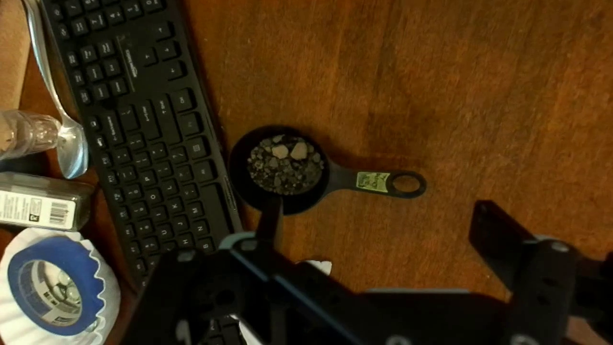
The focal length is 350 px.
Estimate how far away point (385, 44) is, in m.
0.318
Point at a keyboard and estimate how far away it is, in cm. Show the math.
Pixel: (120, 40)
Edges: (89, 144), (207, 104)
Span in the image = √((207 − 89)² + (144 − 104)²) = 125 px
Physical span ≈ 13.2 cm
Distance = focal length × physical span ÷ span in the image = 350 × 13.2 ÷ 125 = 37.0 cm
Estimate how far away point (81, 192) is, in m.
0.364
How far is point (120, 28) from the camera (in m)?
0.345
